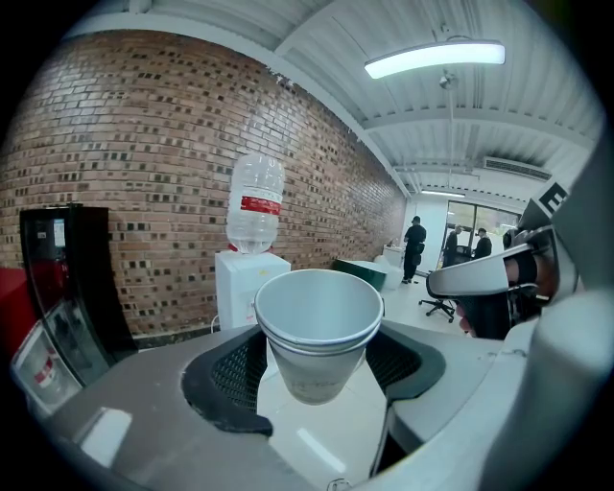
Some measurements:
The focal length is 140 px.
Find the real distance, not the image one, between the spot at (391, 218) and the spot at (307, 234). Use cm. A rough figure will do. It's about 267 centimeters.
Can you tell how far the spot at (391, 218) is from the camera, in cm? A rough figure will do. The camera is 315 centimeters from the spot at (391, 218).
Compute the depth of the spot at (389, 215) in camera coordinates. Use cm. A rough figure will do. Roughly 301 centimeters from the viewpoint.
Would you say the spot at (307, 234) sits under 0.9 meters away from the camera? no
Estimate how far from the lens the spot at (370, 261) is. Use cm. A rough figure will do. The spot at (370, 261) sits about 274 centimeters away.
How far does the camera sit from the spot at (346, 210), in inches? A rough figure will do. Roughly 72 inches.
